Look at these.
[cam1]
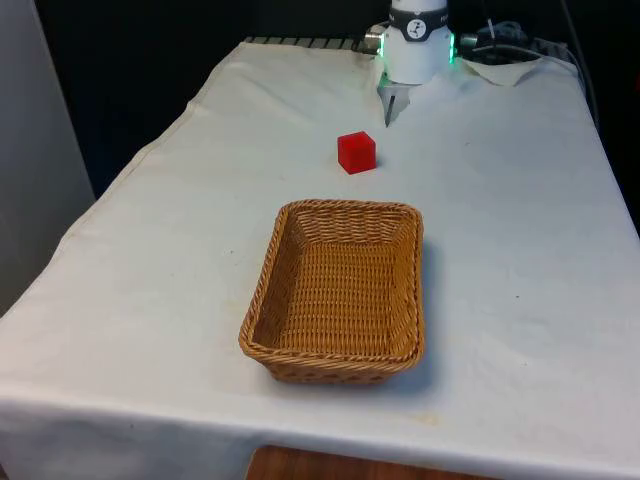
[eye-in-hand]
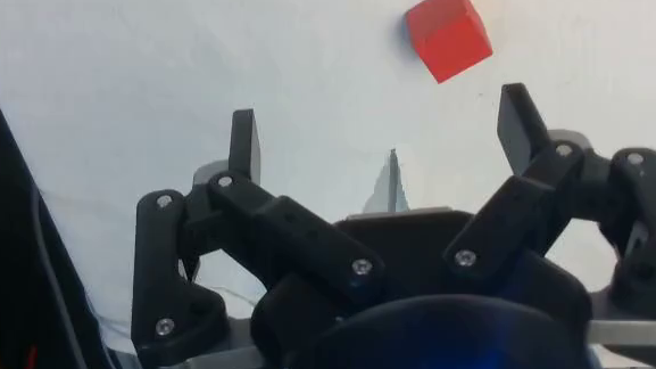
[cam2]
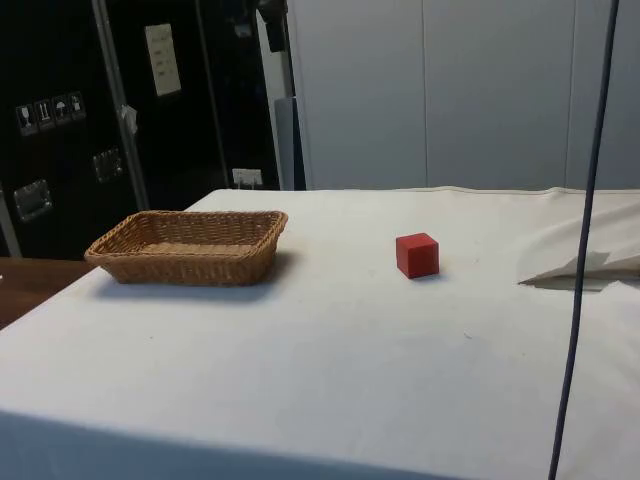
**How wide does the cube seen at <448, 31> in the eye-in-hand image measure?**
It measures about 2.3 inches.

